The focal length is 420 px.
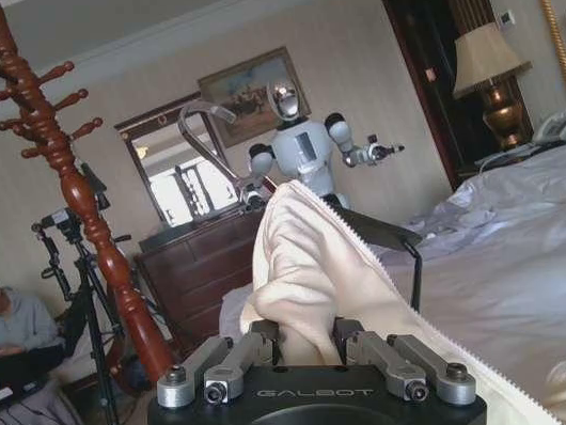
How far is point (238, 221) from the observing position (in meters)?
3.16

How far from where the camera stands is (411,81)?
3.80 metres

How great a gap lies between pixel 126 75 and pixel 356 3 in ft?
6.70

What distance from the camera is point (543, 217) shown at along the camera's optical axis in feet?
3.67

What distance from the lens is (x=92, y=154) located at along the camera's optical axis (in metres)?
3.41

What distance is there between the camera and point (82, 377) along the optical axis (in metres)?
2.80

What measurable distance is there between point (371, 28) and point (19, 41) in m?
2.72

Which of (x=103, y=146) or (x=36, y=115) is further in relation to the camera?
(x=103, y=146)

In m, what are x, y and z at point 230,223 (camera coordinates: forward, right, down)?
(3.151, -0.395, 0.087)

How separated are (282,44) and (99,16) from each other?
144.0cm

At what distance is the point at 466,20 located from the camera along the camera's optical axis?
9.334 ft

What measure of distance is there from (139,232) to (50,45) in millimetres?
1499

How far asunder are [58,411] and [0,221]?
1.81m

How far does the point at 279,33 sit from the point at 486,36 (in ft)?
5.79

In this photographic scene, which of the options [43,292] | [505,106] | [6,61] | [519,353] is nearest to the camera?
[519,353]

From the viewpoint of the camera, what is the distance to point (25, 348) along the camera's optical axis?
2.70m

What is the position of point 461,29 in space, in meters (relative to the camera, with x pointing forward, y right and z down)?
(2.919, 1.216, -1.244)

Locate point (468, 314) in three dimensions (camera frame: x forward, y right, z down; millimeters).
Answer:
(779, 347, 191)

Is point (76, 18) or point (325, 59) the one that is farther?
point (325, 59)

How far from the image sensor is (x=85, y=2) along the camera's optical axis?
8.939ft

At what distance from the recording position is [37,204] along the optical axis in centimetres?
337.6

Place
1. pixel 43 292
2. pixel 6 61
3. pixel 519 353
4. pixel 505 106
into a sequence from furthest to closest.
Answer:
pixel 43 292
pixel 505 106
pixel 6 61
pixel 519 353

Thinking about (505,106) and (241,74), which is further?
(241,74)
